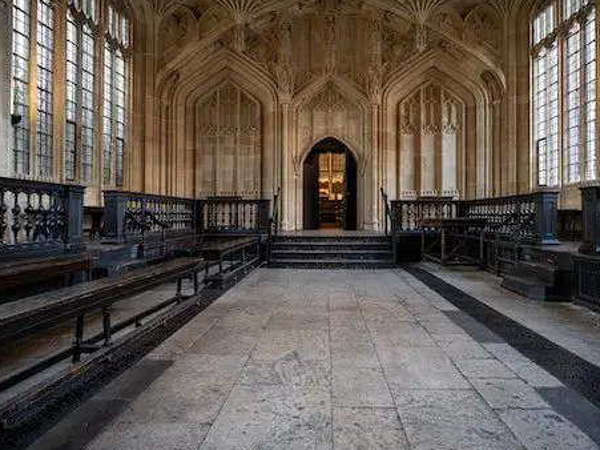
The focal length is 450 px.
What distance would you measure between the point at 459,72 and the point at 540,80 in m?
3.26

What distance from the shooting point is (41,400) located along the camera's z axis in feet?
9.53

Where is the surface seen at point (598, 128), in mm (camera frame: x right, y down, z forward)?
(7026, -2274, 10194)

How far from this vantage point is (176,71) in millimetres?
16243

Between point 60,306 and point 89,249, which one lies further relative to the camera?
point 89,249

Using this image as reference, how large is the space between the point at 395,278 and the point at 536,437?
21.0 feet

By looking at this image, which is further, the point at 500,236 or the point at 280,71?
the point at 280,71

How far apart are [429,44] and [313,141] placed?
536 centimetres

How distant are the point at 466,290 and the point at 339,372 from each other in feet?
14.1

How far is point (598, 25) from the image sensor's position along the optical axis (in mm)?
10197

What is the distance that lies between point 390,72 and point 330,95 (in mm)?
2364

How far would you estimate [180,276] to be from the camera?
209 inches

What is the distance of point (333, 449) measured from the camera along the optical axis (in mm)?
2199

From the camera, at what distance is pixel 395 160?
657 inches

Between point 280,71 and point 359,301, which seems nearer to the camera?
point 359,301

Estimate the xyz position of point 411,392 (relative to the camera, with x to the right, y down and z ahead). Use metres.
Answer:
(0.73, 1.09, 2.90)

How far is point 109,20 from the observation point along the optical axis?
13.8m

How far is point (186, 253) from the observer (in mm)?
11366

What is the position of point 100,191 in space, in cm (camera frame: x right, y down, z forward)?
(-545, -93, 1298)

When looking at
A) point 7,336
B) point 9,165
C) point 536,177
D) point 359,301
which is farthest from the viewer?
point 536,177

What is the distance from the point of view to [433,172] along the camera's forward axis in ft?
54.2

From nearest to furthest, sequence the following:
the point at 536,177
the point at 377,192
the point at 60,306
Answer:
1. the point at 60,306
2. the point at 536,177
3. the point at 377,192

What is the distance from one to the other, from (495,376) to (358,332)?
62.7 inches
